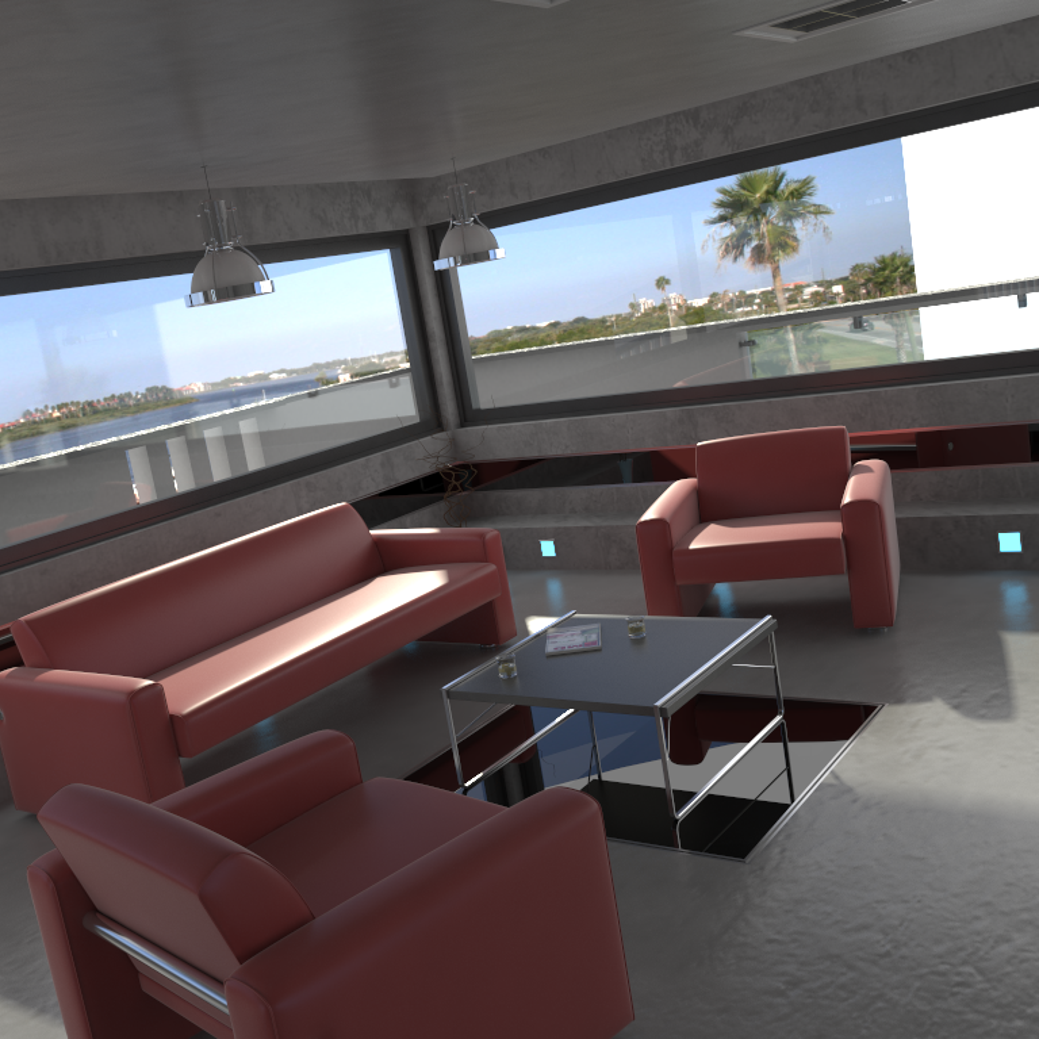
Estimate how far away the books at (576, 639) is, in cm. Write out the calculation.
Opposite edges: (545, 642), (601, 635)
True size: about 23.6 cm
Size in the image = sqrt((601 - 545)^2 + (642 - 635)^2) = 56 px
Focal length: about 1200 px
Distance = focal length * true size / size in the image = 1200 * 23.6 / 56 = 505.7 cm
